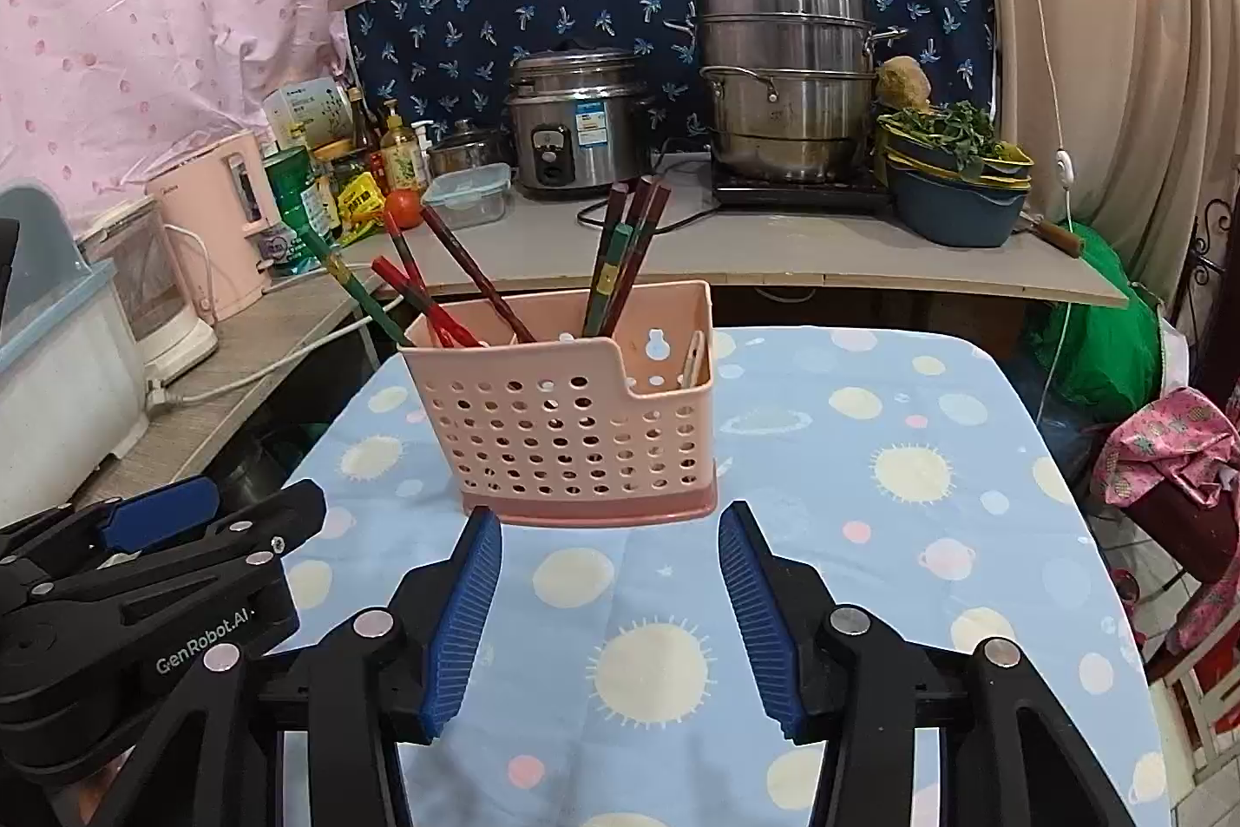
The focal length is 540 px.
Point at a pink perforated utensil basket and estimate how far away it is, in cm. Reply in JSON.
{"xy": [565, 431], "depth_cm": 31.8}
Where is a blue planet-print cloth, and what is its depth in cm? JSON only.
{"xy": [613, 780], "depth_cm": 21.6}
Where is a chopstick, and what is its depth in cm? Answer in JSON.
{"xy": [382, 263], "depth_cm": 24.9}
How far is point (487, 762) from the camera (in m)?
0.228
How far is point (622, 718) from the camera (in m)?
0.244
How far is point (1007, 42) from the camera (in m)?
0.656
